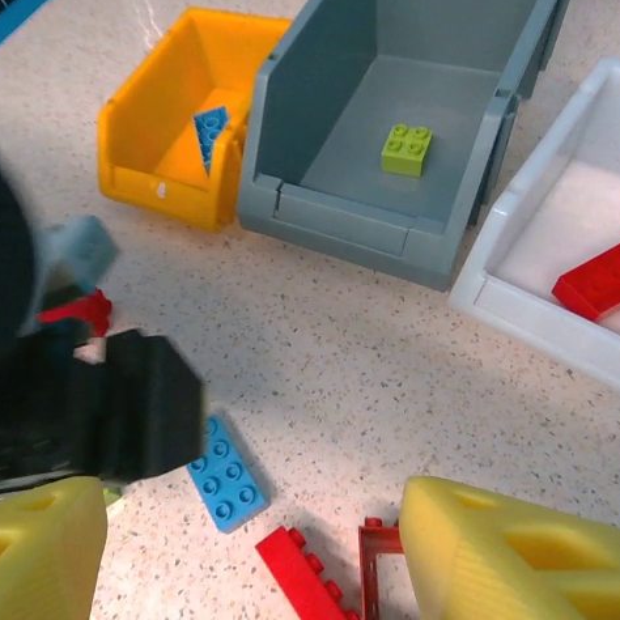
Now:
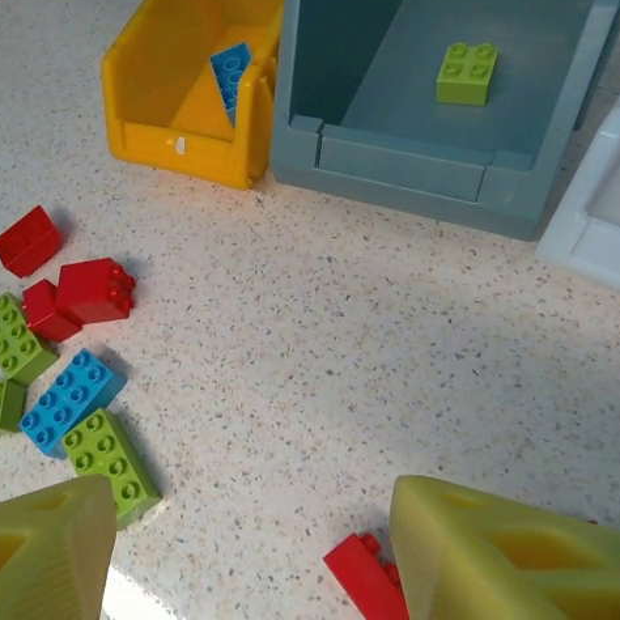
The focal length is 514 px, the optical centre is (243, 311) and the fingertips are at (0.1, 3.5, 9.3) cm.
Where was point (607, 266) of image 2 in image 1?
[500, 316]
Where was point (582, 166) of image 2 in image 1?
[481, 235]
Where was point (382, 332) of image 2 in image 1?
[322, 361]
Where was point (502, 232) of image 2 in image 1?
[422, 283]
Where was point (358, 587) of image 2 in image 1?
[286, 575]
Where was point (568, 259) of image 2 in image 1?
[471, 308]
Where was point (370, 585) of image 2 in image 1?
[296, 574]
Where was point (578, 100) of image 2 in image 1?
[476, 184]
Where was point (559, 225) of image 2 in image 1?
[464, 280]
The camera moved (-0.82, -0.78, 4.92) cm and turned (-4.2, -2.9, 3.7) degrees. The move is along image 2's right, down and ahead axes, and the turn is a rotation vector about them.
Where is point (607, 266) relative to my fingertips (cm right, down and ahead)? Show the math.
Same point in image 1: (500, 316)
Lens distortion: small
With the camera's turn undone = (500, 316) rotated by (4.2, 2.9, -3.7) degrees = (533, 260)
Parallax in x = 533 - 607 = -74 px
Pixels from centre = 533 - 243 = 290 px
Depth = (focal length × move right - pixels from centre × move ahead) / parallax = (514 × (-0.82) - 290 × 4.92) / (-74) = (-421.48 - 1426.8) / (-74) = -1848.28 / (-74) = 25.0 cm
Right of the camera ≈ 17.9 cm
Down from the camera ≈ -2.2 cm
Offset = (right, down, depth) - fingertips = (17.9, -2.2, 25.0) - (0.1, 3.5, 9.3) = (17.8, -5.7, 15.7) cm
Between the fingers? no
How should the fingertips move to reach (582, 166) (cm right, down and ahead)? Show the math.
Same point in image 1: (481, 235)
Lens distortion: small
With the camera's turn undone = (481, 235) rotated by (4.2, 2.9, -3.7) degrees = (510, 177)
Parallax in x = 510 - 582 = -72 px
Pixels from centre = 510 - 243 = 267 px
Depth = (focal length × move right - pixels from centre × move ahead) / parallax = (514 × (-0.82) - 267 × 4.92) / (-72) = (-421.48 - 1313.64) / (-72) = -1735.12 / (-72) = 24.1 cm
Right of the camera ≈ 16.1 cm
Down from the camera ≈ -6.9 cm
Offset = (right, down, depth) - fingertips = (16.1, -6.9, 24.1) - (0.1, 3.5, 9.3) = (16.0, -10.4, 14.8) cm
Between the fingers? no
